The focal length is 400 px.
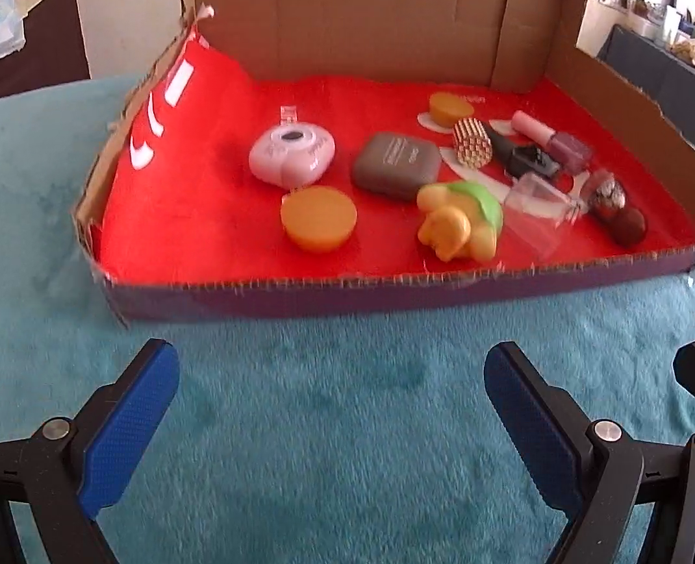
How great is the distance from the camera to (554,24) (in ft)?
0.990

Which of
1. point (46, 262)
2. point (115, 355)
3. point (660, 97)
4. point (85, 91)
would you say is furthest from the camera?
point (660, 97)

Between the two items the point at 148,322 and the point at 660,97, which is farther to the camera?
the point at 660,97

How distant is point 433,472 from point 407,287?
0.237 feet

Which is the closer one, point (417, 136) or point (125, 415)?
point (125, 415)

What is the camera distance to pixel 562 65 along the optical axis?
0.318 m

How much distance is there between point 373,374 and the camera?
0.163m

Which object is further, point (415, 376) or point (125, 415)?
point (415, 376)

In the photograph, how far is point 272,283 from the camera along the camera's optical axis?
0.445ft

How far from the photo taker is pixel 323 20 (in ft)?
0.949

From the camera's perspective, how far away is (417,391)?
6.27 inches

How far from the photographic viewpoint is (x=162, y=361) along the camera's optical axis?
0.101 m

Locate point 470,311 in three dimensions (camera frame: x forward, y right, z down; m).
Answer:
(0.187, 0.059, 0.015)

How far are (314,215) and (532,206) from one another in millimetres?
118

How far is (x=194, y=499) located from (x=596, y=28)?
161.1 centimetres

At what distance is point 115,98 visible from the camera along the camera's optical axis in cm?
30.5

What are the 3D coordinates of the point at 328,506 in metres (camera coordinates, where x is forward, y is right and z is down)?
(0.127, -0.006, 0.080)

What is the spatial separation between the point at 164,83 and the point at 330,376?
7.66 inches

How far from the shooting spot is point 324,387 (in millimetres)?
157

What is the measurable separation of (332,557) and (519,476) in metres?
0.077

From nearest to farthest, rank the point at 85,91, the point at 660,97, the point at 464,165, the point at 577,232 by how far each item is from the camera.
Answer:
the point at 577,232
the point at 464,165
the point at 85,91
the point at 660,97

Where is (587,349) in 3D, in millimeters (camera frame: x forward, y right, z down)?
(176, 121, 37)

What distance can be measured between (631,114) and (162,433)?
1.232 feet
